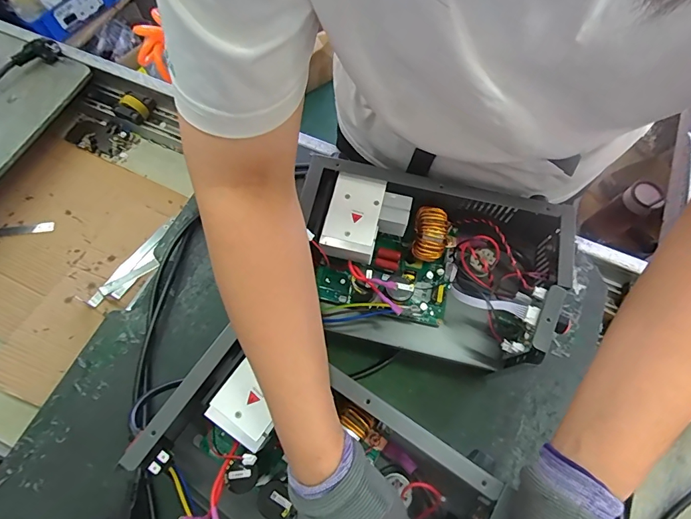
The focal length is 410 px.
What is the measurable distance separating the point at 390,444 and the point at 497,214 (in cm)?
29.1

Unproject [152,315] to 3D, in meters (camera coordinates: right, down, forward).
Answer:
(-0.246, 0.071, 0.531)

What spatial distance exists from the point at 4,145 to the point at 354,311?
2.059ft

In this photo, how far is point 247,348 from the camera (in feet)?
0.96

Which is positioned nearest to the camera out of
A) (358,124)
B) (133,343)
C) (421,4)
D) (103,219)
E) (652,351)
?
(421,4)

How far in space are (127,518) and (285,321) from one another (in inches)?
12.21

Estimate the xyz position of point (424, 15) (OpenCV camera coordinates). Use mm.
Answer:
(45, -137, 230)

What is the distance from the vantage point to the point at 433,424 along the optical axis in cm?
48.1

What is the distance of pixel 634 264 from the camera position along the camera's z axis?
554 mm

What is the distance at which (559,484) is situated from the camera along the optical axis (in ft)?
0.92

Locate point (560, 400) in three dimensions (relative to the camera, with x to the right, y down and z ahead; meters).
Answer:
(0.261, 0.171, 0.488)

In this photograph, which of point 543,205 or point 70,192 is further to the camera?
point 70,192

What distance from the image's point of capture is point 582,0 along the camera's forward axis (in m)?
0.20

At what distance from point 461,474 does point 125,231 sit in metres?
0.61

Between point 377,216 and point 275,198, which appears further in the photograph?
point 377,216

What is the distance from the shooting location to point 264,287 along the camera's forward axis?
29.3 cm

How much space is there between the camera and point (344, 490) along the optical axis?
0.925 feet

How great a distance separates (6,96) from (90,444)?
613 millimetres

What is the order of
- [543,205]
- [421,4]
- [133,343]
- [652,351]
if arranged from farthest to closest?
[133,343], [543,205], [652,351], [421,4]

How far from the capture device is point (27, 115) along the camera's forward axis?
691 millimetres

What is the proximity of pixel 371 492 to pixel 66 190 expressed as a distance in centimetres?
71.0

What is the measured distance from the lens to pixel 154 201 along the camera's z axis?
708 mm

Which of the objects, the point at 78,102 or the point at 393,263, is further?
the point at 78,102
